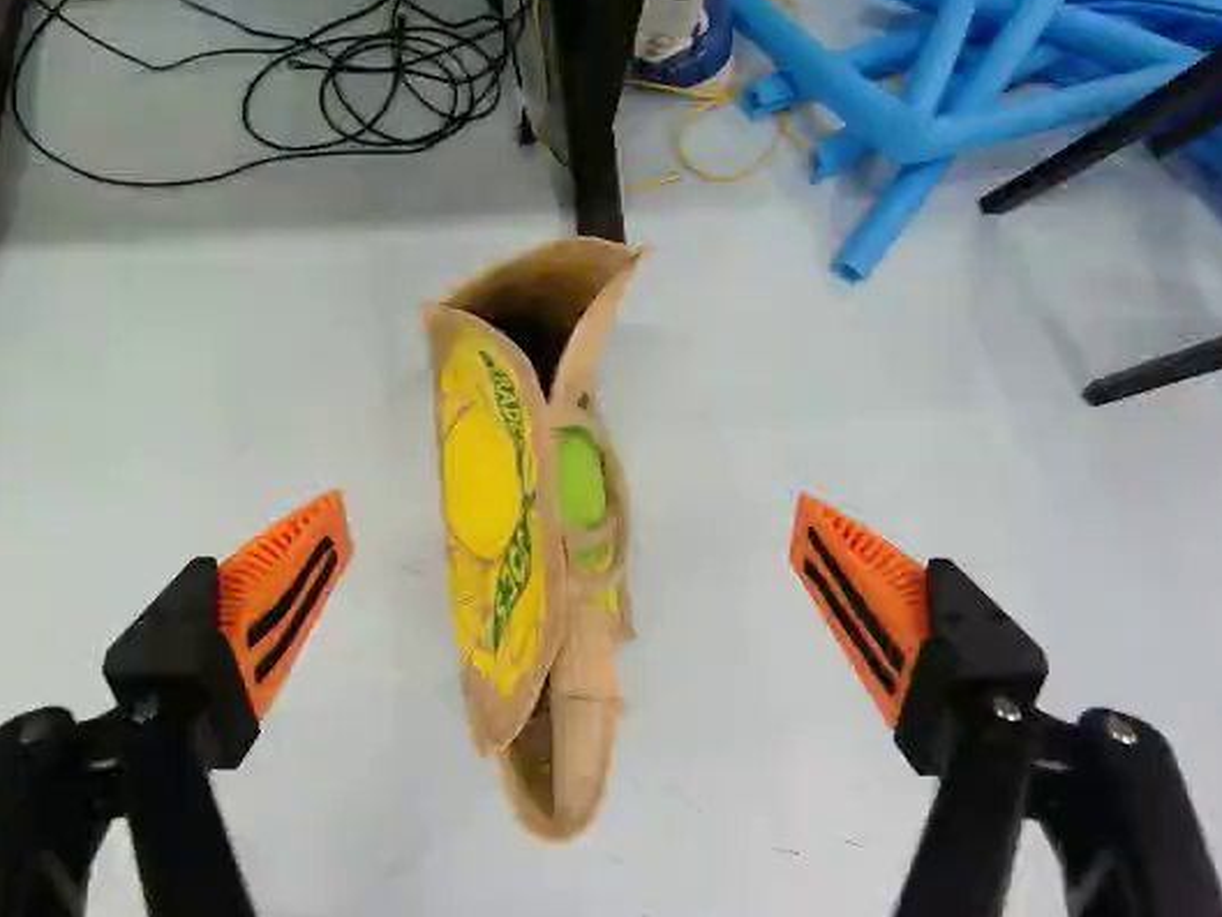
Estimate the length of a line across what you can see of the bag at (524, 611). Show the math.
Real size: about 45.0 cm
Edges: (519, 813), (533, 250)
Apparent size = sqrt((533 - 519)^2 + (813 - 250)^2) = 563 px
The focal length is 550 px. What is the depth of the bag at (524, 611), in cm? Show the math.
Depth = focal length * real size / apparent size = 550 * 45.0 / 563 = 44.0 cm
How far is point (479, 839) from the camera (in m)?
0.636
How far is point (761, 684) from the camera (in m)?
0.712
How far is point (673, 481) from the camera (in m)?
0.765
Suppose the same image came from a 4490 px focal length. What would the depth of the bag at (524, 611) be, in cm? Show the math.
Depth = focal length * real size / apparent size = 4490 * 45.0 / 563 = 358.9 cm
